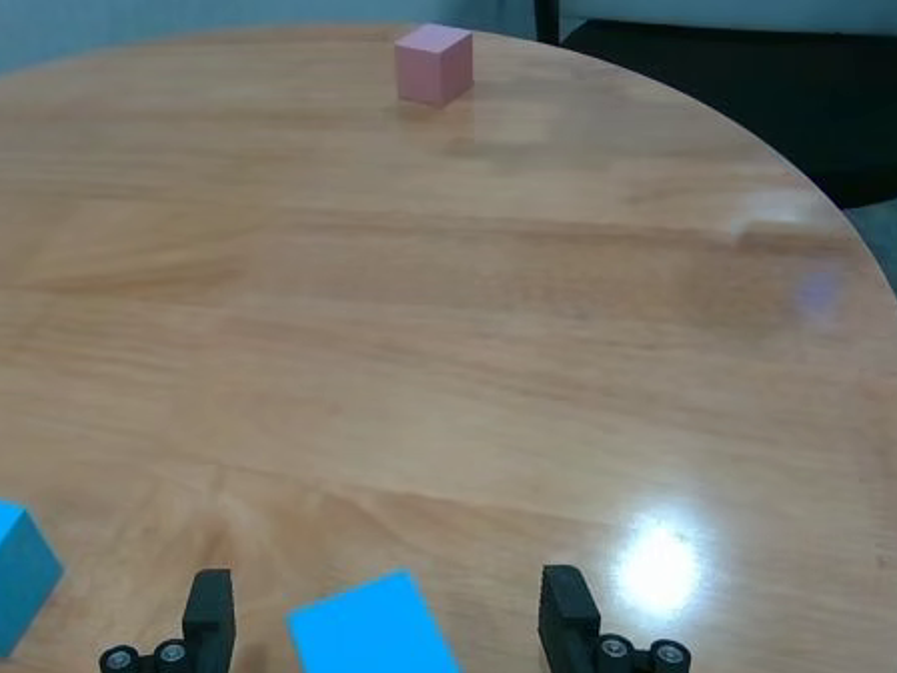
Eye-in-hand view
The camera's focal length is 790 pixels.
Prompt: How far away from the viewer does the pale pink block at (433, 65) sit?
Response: approx. 40.6 cm

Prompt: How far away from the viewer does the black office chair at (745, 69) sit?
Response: approx. 111.2 cm

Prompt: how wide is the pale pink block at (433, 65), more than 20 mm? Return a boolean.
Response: true

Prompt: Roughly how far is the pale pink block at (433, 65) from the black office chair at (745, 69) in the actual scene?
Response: approx. 92.8 cm

